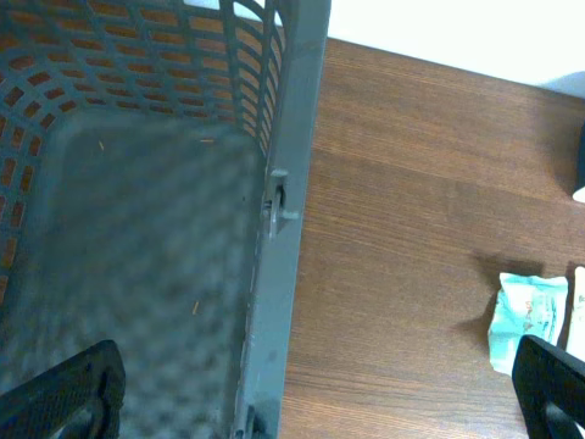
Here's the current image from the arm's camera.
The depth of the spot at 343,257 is 45.7cm.
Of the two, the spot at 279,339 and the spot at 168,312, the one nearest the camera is the spot at 279,339.
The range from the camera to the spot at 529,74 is 48.2cm.
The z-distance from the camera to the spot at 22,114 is 39.7cm.
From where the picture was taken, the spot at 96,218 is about 44.2cm away.
